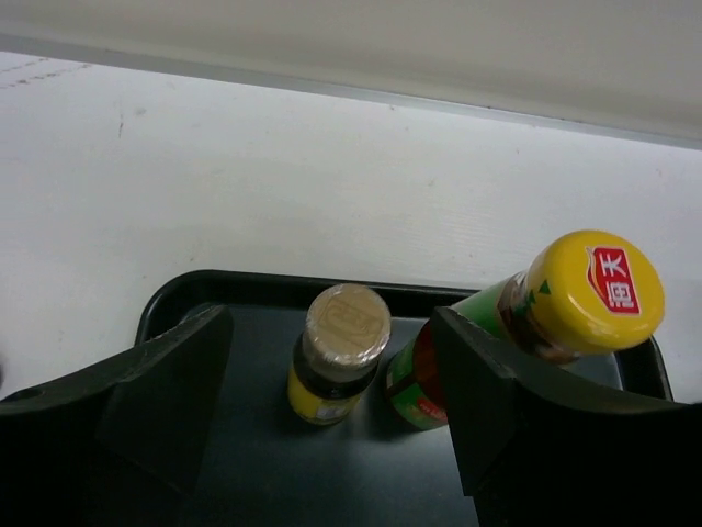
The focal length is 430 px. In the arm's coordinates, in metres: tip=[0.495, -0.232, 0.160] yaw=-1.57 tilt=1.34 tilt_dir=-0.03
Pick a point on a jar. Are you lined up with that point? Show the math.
Jar: at (344, 337)
Spot straight below the gripper: (329, 317)
Offset right in the picture ~ 0.005 m
Offset up in the picture ~ -0.009 m
Picture right, in the arm's axes = (cos(yaw), sin(yaw)) = (cos(-1.57), sin(-1.57)) = (0.001, -1.000)
Picture up, in the arm's axes = (-sin(yaw), cos(yaw)) = (1.000, 0.001)
Move = offset right * picture right + offset up * picture up = 0.005 * (0.001, -1.000) + (-0.009) * (1.000, 0.001) = (-0.009, -0.005) m
Target = tip + move = (0.495, -0.232) + (-0.009, -0.005) = (0.486, -0.237) m
Distance to move = sqrt((-0.009)**2 + (-0.005)**2) = 0.010 m
Lined up (within 0.02 m)? 0.010 < 0.02, so yes
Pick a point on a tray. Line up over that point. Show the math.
Tray: at (276, 469)
Spot straight below the gripper: (329, 317)
Offset right in the picture ~ -0.014 m
Offset up in the picture ~ -0.045 m
Picture right, in the arm's axes = (cos(yaw), sin(yaw)) = (cos(-1.57), sin(-1.57)) = (0.001, -1.000)
Picture up, in the arm's axes = (-sin(yaw), cos(yaw)) = (1.000, 0.001)
Move = offset right * picture right + offset up * picture up = -0.014 * (0.001, -1.000) + (-0.045) * (1.000, 0.001) = (-0.045, 0.014) m
Target = tip + move = (0.495, -0.232) + (-0.045, 0.014) = (0.450, -0.218) m
Distance to move = sqrt((-0.045)**2 + 0.014**2) = 0.047 m
Already lined up (within 0.02 m)? 0.047 >= 0.02, so no
